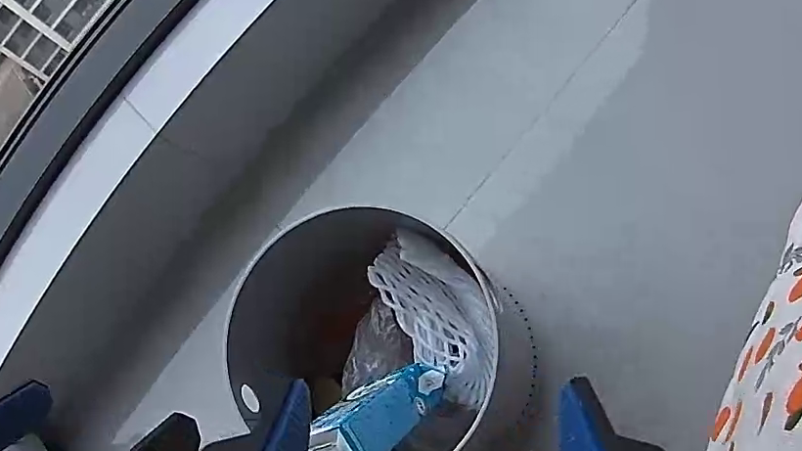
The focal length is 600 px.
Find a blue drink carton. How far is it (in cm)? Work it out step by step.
Location: (360, 430)
Edge pixels: (352, 393), (392, 447)
Size in the image = √((392 - 352)² + (447 - 393)²) = 67 px
Actual size ≈ 5.9 cm
Distance from the camera = focal length · actual size / size in the image = 600 · 5.9 / 67 = 52.8 cm
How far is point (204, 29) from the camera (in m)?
0.661
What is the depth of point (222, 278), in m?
0.772
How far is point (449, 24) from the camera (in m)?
0.786
